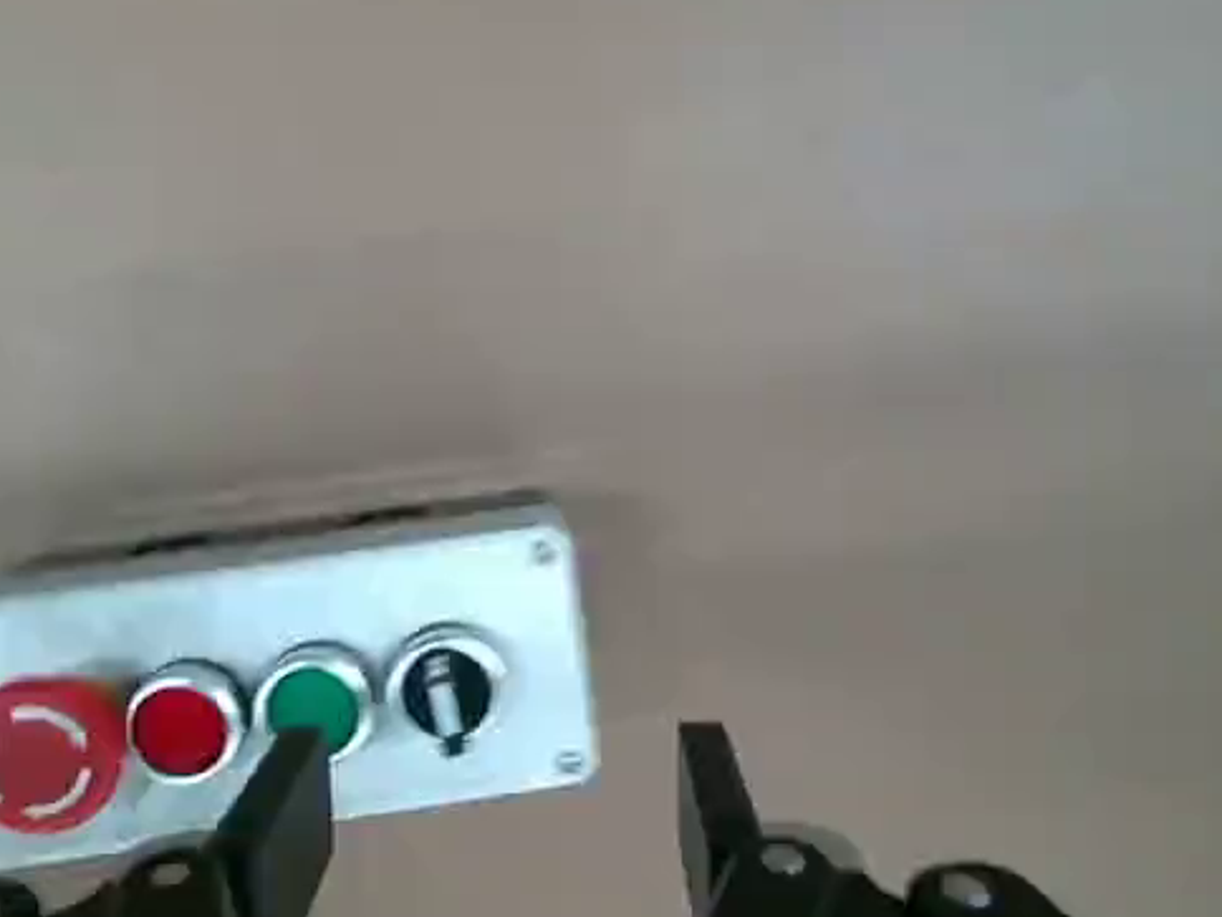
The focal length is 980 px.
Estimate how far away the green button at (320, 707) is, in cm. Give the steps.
True size ≈ 2.3 cm
Opposite edges: (270, 690), (358, 721)
Apparent size = sqrt((358 - 270)^2 + (721 - 690)^2) = 93 px
Depth = focal length * true size / apparent size = 980 * 2.3 / 93 = 24.2 cm
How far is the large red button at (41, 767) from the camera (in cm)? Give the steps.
True size ≈ 3.6 cm
Opposite edges: (41, 678), (41, 832)
Apparent size = 832 - 678 = 154 px
Depth = focal length * true size / apparent size = 980 * 3.6 / 154 = 22.9 cm
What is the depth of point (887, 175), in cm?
32.3
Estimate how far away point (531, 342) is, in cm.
32.1
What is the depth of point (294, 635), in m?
0.252
